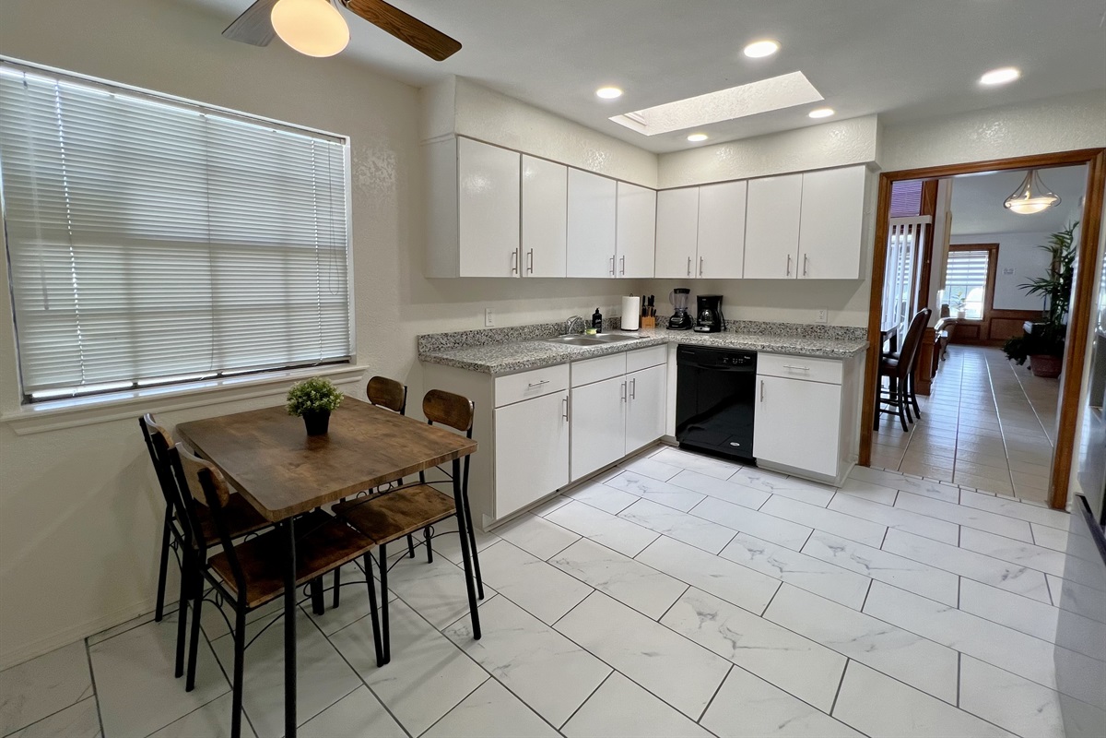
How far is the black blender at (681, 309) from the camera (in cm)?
455.5
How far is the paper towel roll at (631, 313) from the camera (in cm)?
447.3
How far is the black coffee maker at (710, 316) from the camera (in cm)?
439.5
